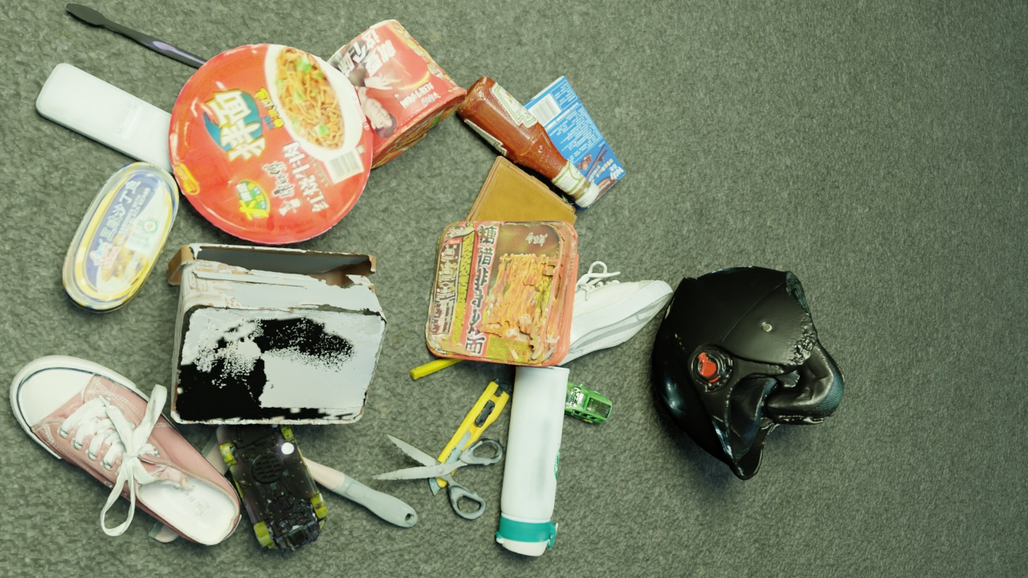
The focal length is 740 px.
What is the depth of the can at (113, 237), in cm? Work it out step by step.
Opposite edges: (157, 166), (82, 307)
True size across the view ≈ 15.0 cm
Size in pixels = √((157 - 82)² + (307 - 166)²) = 160 px
Distance from the camera = focal length × true size / size in pixels = 740 × 15.0 / 160 = 69.4 cm
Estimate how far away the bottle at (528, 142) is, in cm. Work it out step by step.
Opposite edges: (467, 91), (596, 200)
True size across the view ≈ 21.0 cm
Size in pixels = √((596 - 467)² + (200 - 91)²) = 169 px
Distance from the camera = focal length × true size / size in pixels = 740 × 21.0 / 169 = 92.0 cm
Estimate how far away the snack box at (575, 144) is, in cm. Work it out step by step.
Opposite edges: (544, 88), (616, 183)
True size across the view ≈ 15.7 cm
Size in pixels = √((616 - 544)² + (183 - 88)²) = 119 px
Distance from the camera = focal length × true size / size in pixels = 740 × 15.7 / 119 = 97.6 cm
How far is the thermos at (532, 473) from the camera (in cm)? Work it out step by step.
Opposite edges: (545, 367), (523, 555)
True size across the view ≈ 22.9 cm
Size in pixels = √((545 - 523)² + (555 - 367)²) = 189 px
Distance from the camera = focal length × true size / size in pixels = 740 × 22.9 / 189 = 89.7 cm
